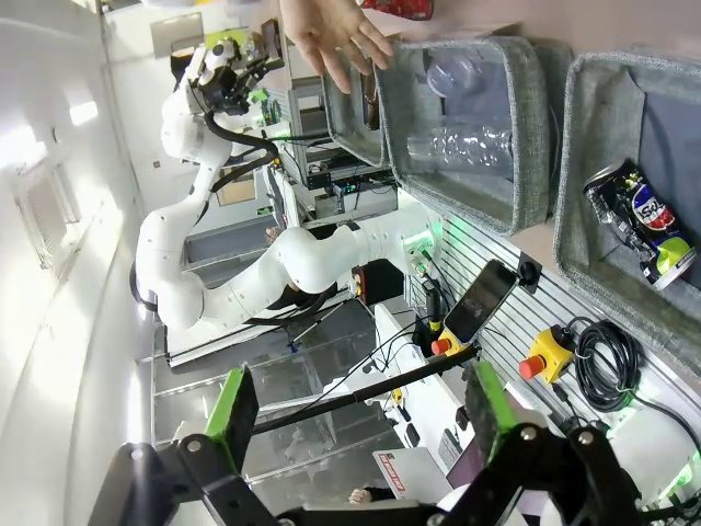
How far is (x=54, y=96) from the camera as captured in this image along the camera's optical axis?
2.54 metres

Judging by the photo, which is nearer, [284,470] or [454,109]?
[454,109]

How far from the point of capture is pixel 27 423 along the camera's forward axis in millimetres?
1404

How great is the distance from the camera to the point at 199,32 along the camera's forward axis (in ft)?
14.61

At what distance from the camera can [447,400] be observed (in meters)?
0.97

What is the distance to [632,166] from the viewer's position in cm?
30.0

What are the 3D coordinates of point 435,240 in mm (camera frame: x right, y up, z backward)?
(221, 78, -1021)

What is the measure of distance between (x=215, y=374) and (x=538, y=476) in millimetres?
3864

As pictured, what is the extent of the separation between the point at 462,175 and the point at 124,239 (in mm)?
4456

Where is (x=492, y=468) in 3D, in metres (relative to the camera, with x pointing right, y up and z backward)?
(0.038, -0.053, -0.091)

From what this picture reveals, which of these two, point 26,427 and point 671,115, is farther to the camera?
point 26,427

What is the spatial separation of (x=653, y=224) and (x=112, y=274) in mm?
4072

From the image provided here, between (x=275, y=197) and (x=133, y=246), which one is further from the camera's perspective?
(x=133, y=246)

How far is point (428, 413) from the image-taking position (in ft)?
3.62

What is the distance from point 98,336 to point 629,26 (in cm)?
341.4

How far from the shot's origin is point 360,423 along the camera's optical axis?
317.9 cm

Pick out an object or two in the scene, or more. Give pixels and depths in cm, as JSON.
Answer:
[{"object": "basket wall", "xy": [575, 197], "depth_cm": 33.6}]

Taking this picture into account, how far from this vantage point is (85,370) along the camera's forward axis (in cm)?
229.0
